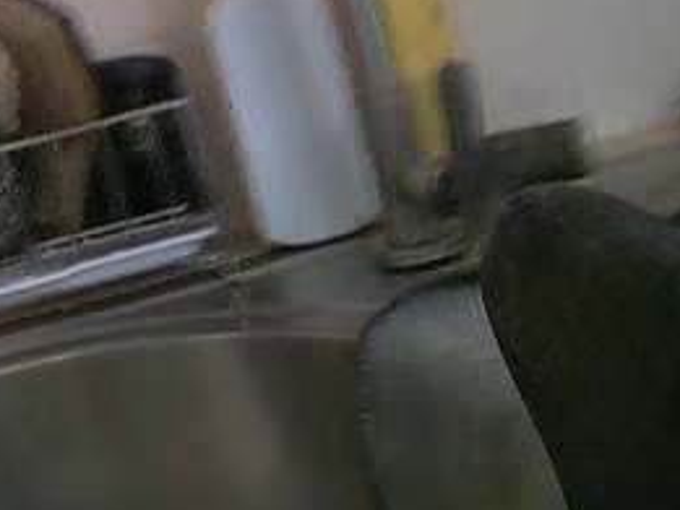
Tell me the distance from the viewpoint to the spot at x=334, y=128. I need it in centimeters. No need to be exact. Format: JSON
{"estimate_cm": 49}
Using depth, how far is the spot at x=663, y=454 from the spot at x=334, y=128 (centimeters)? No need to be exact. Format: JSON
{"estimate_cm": 42}
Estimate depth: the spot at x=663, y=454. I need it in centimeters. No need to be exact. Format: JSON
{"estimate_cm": 8}
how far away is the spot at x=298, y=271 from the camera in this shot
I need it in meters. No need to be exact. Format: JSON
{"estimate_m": 0.48}
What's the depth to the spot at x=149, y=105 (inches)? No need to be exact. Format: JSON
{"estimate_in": 19}
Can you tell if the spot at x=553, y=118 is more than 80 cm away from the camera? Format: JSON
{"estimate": false}
